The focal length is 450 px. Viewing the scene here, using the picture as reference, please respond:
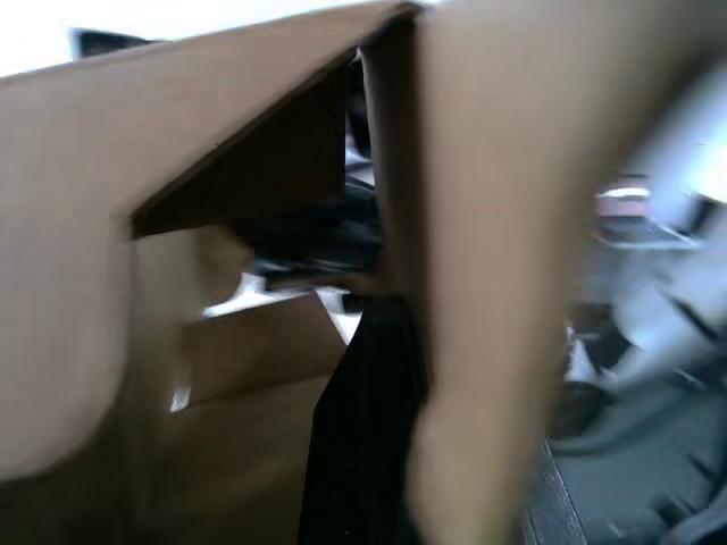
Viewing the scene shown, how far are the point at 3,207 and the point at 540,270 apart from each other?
0.071 metres

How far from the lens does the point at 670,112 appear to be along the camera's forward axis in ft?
0.198

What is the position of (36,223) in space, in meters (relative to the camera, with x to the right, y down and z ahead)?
(-0.045, -0.006, 0.061)

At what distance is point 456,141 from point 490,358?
3.0 centimetres

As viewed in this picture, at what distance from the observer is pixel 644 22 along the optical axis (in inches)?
2.08

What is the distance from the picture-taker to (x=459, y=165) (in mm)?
62

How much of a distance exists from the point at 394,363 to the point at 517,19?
0.165 feet

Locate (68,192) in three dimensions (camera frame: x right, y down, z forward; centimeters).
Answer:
(-4.2, -1.1, 6.3)

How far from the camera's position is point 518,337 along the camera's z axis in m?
0.054

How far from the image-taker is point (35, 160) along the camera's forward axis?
0.063 m

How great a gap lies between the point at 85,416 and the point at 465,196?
0.057m

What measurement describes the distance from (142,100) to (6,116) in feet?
0.059

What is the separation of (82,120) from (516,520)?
8.2 centimetres

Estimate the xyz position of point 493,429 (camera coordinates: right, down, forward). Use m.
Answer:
(0.016, 0.020, 0.056)

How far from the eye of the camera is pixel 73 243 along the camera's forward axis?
60mm

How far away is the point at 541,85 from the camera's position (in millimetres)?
56

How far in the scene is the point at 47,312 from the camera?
57mm

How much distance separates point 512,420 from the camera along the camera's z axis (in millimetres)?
56
